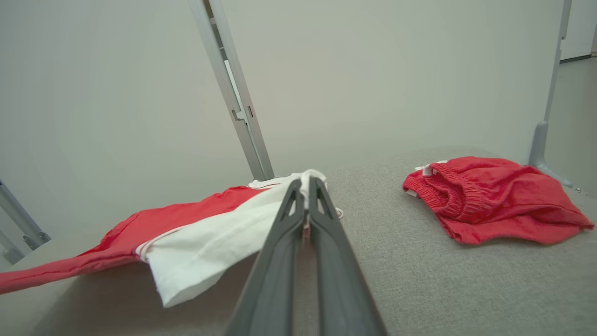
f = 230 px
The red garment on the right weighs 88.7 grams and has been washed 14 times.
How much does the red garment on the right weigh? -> 88.7 grams
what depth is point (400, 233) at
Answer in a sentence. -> The range from the camera to point (400, 233) is 28.4 cm.
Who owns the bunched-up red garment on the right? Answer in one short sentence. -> I can't tell who owns it from the photo.
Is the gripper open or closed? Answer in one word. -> Closed
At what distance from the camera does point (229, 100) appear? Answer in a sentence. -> In this image, the depth of point (229, 100) is roughly 72.0 cm.
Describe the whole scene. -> A gripper reaches over a grey surface toward a red and white piece of clothing on the left. A bunched-up red garment lies on the right. Pale panels and metal posts stand behind them.
